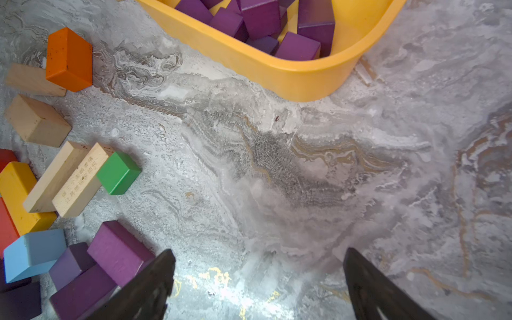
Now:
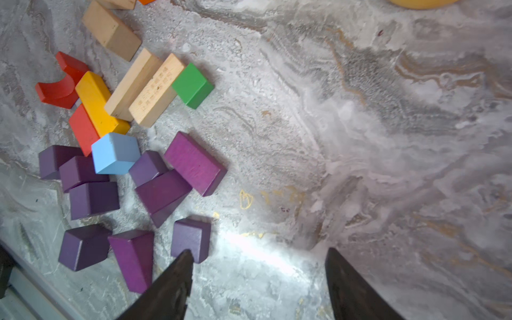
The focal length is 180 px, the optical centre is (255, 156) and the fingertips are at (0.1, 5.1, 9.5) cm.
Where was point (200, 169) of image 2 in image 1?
[124, 262]
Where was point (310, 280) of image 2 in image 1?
out of view
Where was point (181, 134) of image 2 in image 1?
[105, 225]
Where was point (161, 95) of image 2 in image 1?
[86, 185]
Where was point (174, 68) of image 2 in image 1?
[99, 158]
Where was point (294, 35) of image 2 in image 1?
[209, 121]
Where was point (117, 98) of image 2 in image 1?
[38, 193]
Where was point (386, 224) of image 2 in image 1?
[300, 298]
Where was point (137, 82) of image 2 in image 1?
[60, 174]
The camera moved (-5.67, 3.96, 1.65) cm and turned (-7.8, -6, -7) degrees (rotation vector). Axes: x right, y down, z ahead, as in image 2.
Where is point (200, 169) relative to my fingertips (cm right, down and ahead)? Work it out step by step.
In image 1: (124, 262)
Lens distortion: small
With the camera's turn undone = (124, 262) rotated by (7.8, 6, 7) degrees = (149, 212)
Shift in x = 149 - 200 = -51 px
Pixels from centre = 149 - 255 = -106 px
Depth = (focal length * move right - pixels from centre * move ahead) / shift = (180 * (-5.67) - (-106) * 1.65) / (-51) = (-1020.6 - (-174.9)) / (-51) = -845.7 / (-51) = 16.6 cm
Right of the camera = (x - centre x) * depth / focal length = (200 - 255) * 16.6 / 180 = -5.1 cm
Down from the camera = (y - centre y) * depth / focal length = (169 - 156) * 16.6 / 180 = 1.2 cm
Offset = (right, down, depth) - fingertips = (-5.1, 1.2, 16.6) - (0.1, 5.1, 9.5) = (-5.2, -3.9, 7.1) cm
Between the fingers? no
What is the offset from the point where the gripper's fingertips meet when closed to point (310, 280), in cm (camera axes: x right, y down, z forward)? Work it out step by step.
In image 1: out of view, so can't triangulate
Estimated depth ~ 14.1 cm
Right of the camera ~ 4.3 cm
Down from the camera ~ 9.1 cm
Offset = (right, down, depth) - fingertips = (4.3, 9.1, 14.1) - (0.1, 5.1, 9.5) = (4.2, 4.0, 4.6) cm
Between the fingers? no
